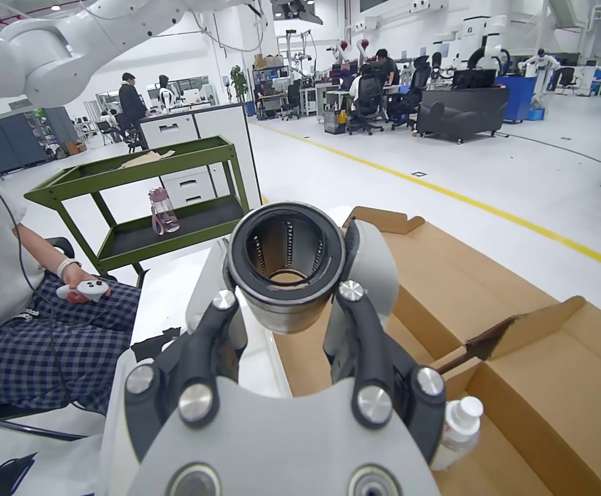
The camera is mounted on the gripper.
The z-distance from the camera to the small white bottle seen at 459,424 is 0.180 m.
Comparing point 443,274 and point 98,178, the more distant object is point 98,178.
Point 361,362 lies at roughly 0.068 m from the camera.
Along the camera's viewing axis, point 389,297 is 0.100 m out.
The range from the camera to point 471,235 is 1.487 m.
The small white bottle seen at 459,424 and point 159,40 are 7.487 m apart.
Looking at point 159,40 and point 451,67, the camera sits closer to point 451,67.
The direct distance between point 98,178 and point 361,362 works out to 1.004 m.
